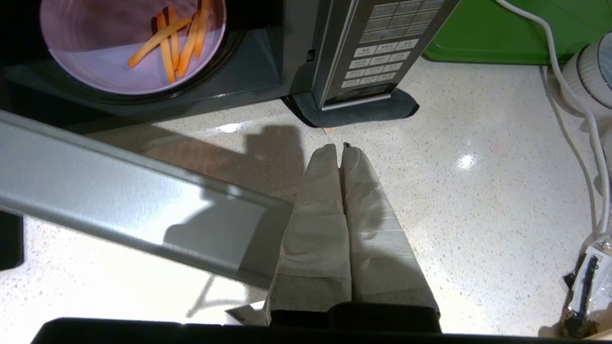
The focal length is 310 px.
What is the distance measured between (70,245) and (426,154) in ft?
1.550

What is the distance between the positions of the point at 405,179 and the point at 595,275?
29.1 cm

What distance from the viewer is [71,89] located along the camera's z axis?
0.348 metres

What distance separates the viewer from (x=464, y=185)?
427 mm

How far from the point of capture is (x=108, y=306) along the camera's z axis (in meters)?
0.353

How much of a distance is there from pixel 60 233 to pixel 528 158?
0.638 m

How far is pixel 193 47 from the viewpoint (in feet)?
1.160

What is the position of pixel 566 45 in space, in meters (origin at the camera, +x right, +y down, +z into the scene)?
(0.409, -0.202, 0.472)

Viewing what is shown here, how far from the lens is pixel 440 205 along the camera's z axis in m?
0.416

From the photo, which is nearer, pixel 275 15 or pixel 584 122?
pixel 275 15

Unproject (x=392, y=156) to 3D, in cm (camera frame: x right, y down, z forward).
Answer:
(12.0, -2.3, 42.7)

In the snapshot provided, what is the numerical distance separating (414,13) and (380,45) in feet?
0.135

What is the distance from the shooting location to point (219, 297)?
0.366 metres

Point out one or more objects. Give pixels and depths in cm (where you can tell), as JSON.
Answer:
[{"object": "bench", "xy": [454, 200], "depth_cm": 42.1}, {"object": "half-open door", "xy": [119, 205]}, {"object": "button panel", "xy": [377, 53], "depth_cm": 29.5}]

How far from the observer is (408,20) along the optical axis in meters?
0.252

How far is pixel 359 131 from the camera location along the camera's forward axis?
1.422 ft

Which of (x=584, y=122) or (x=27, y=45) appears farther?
(x=584, y=122)
